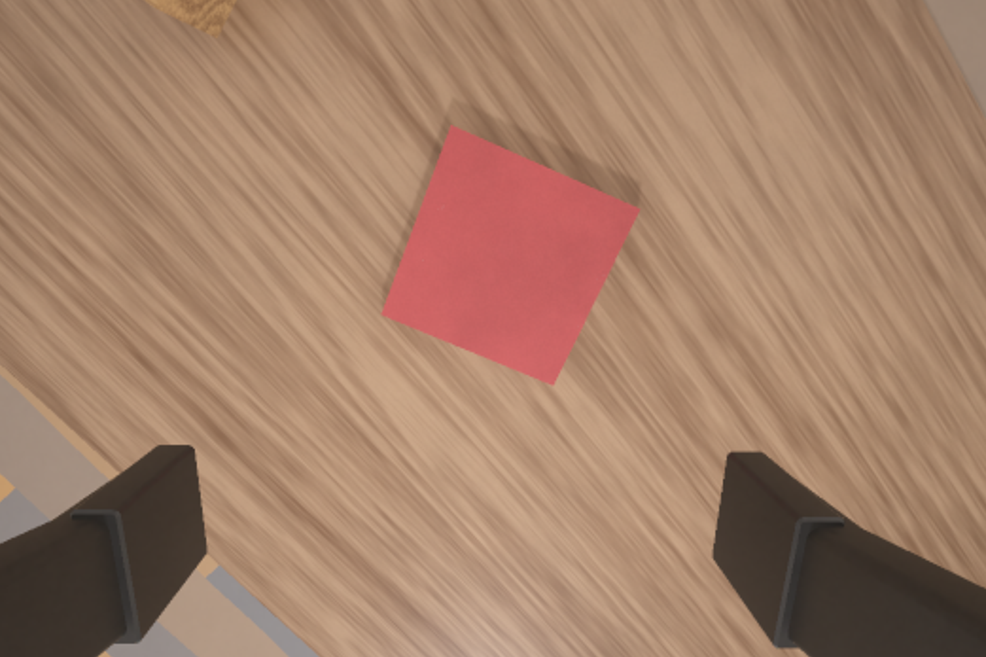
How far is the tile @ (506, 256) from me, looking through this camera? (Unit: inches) 7
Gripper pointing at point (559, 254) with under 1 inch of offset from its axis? no
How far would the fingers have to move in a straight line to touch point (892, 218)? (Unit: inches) 6
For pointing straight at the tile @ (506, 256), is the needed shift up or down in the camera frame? up
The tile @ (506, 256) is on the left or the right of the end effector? right
